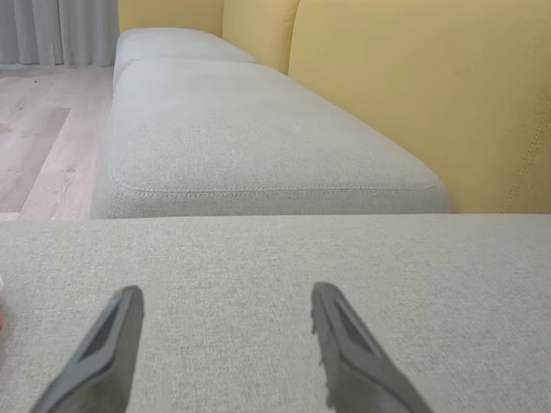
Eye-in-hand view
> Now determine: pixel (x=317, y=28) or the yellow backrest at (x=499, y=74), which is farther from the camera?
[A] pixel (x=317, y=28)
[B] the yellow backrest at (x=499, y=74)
[A]
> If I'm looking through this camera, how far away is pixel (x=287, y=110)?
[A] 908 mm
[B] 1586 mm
[A]
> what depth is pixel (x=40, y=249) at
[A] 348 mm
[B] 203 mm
[A]
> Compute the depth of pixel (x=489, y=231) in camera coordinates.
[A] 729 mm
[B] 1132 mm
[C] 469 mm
[C]
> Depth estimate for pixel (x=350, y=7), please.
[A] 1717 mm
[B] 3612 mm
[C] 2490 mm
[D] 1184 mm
[D]
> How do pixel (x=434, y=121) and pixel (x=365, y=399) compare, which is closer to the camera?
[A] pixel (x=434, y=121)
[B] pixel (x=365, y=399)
[B]
